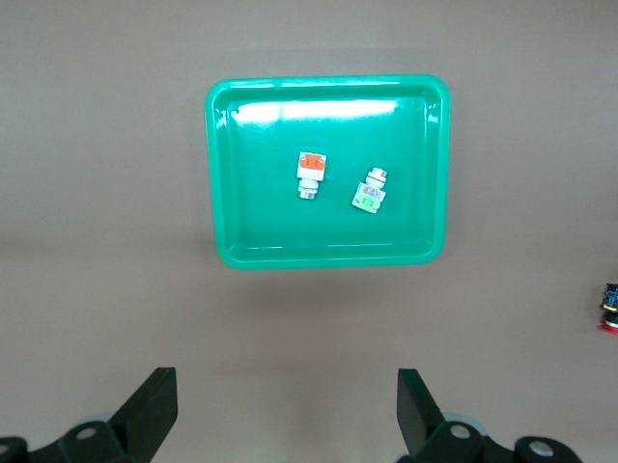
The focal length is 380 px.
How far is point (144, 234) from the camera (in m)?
0.562
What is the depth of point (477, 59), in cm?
51.8
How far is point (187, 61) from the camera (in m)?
0.512
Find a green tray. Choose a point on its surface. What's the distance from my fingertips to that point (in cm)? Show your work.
Where the fingertips would meet: at (288, 377), depth ≈ 16.4 cm
Green tray: at (270, 223), depth ≈ 56.3 cm
Forward = object depth - fingertip depth = 56.3 - 16.4 = 39.9 cm
Right of the fingertips ≈ -5.1 cm
Down from the fingertips ≈ -8.1 cm
Total distance = √(forward² + right² + down²) = √(39.9² + (-5.1)² + (-8.1)²) = 41.0 cm
